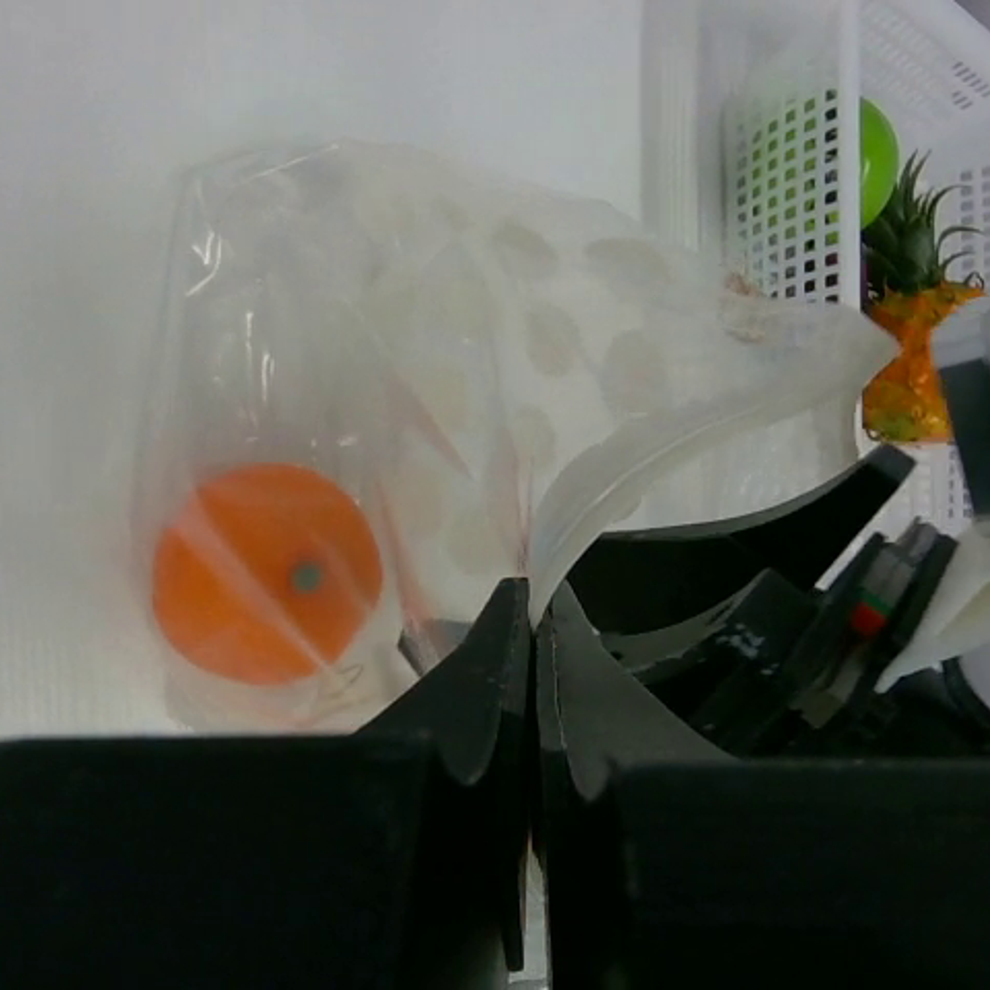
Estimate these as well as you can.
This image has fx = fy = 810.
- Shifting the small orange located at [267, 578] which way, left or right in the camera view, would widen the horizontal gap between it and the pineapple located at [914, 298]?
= left
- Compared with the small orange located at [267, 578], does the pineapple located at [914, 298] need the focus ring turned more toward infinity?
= yes
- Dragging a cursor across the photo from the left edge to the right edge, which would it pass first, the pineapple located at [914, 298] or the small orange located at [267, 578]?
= the small orange
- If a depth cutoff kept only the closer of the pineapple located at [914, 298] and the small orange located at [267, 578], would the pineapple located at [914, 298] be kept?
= no
